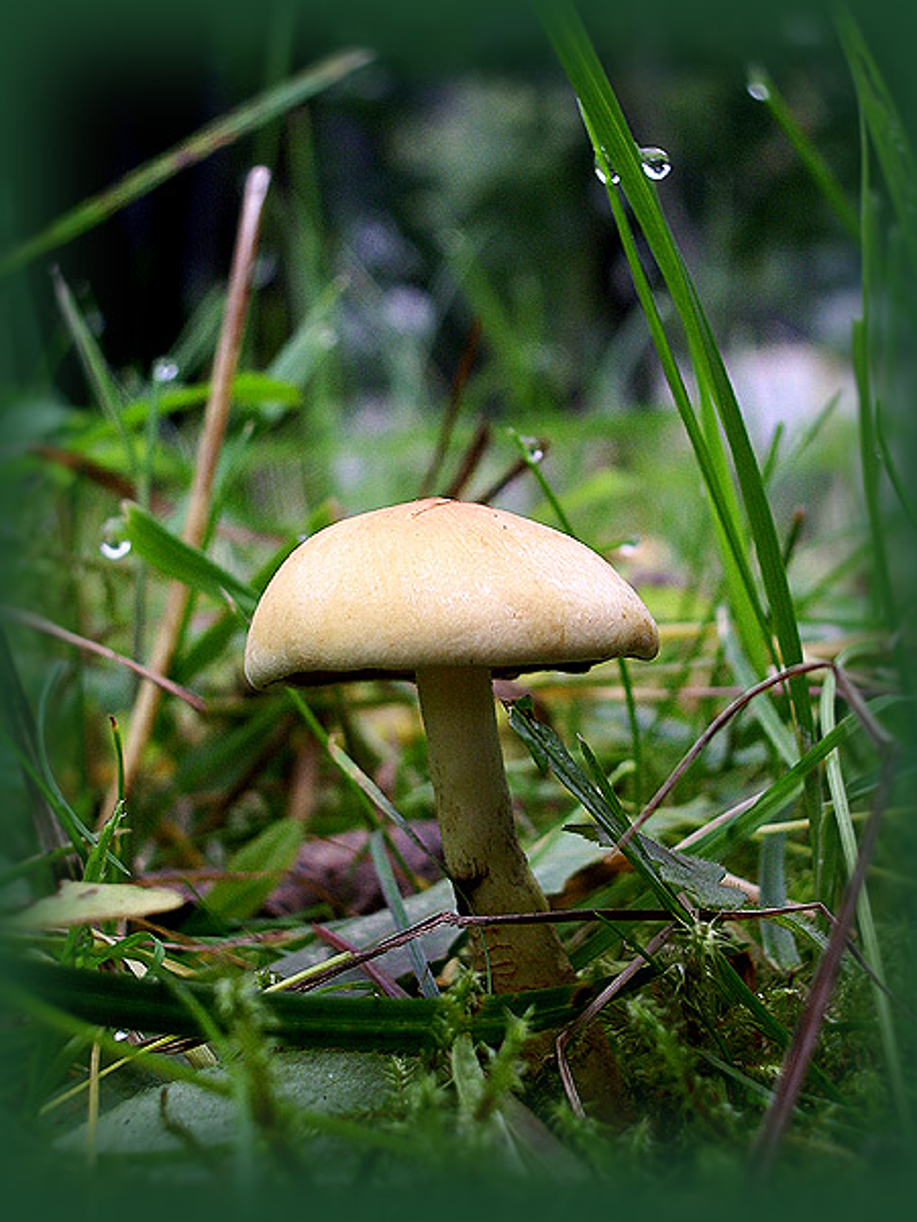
| the mushroom @ x=453, y=656 grip opening (cm) | 5.0 |
| the mushroom stem @ x=486, y=825 width, estimated (cm) | 0.8 |
| length estimate for the thin stick @ x=202, y=465 (cm) | 10.2 |
